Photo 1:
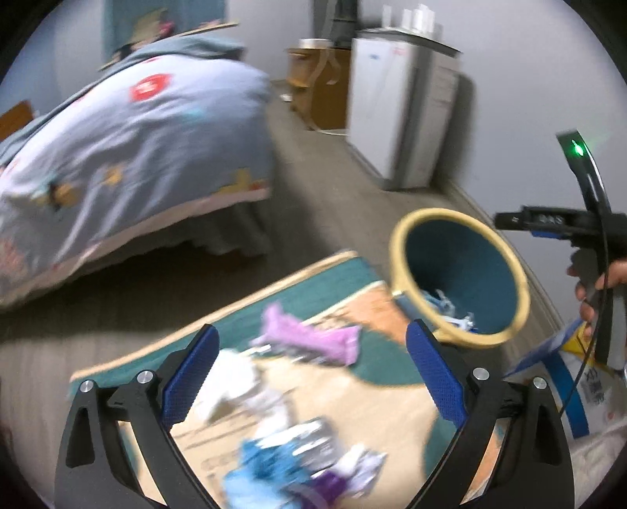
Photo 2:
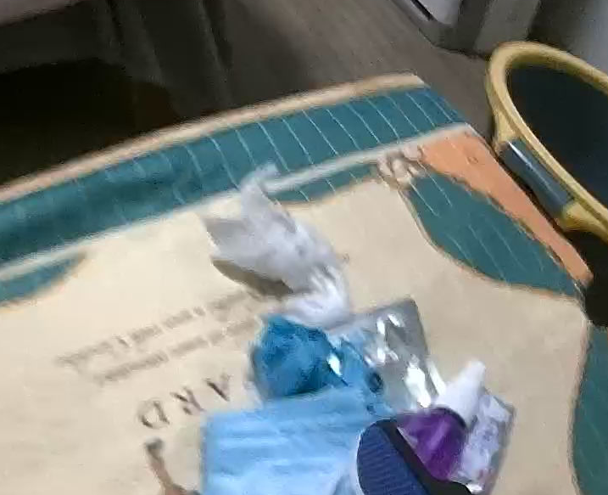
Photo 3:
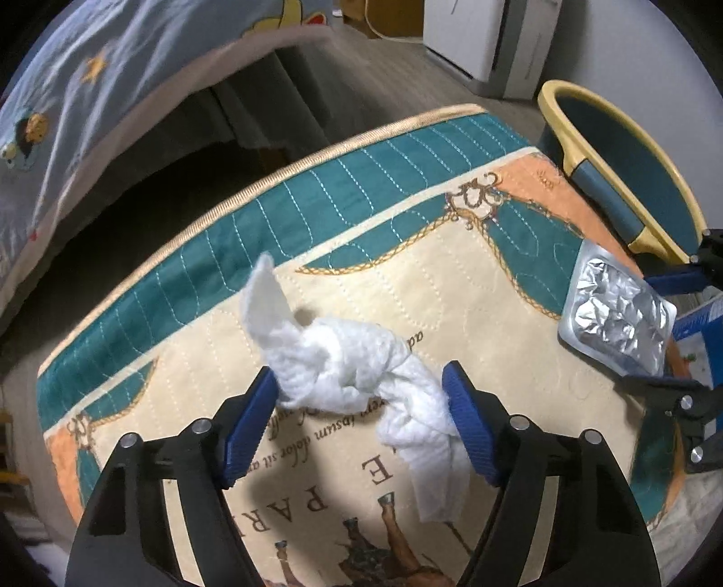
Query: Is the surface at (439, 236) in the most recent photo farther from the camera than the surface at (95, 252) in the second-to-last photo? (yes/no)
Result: No.
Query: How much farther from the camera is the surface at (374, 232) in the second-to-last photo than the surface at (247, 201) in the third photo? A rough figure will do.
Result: 17 cm.
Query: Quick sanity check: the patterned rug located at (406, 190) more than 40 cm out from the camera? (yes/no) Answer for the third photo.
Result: No.
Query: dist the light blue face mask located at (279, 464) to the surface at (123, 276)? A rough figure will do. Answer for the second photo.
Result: 14 cm.
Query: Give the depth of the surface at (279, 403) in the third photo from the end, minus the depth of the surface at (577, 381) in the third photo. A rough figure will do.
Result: 10 cm.
